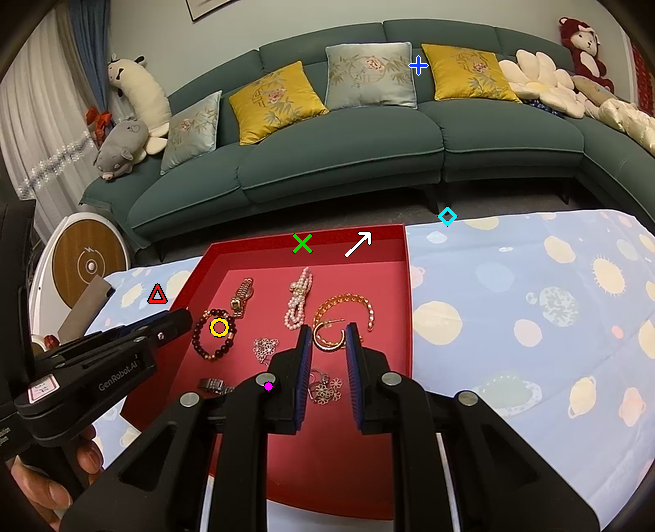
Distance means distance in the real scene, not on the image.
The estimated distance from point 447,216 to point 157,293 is 958 mm.
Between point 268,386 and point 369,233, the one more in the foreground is point 268,386.
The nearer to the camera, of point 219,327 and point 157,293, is point 219,327.
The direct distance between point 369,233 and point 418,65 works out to 1184 mm.
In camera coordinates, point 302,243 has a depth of 274 mm.
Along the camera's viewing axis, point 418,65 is 867 mm out.
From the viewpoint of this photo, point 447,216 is 896 mm away.
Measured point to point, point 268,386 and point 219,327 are 216 mm apart.
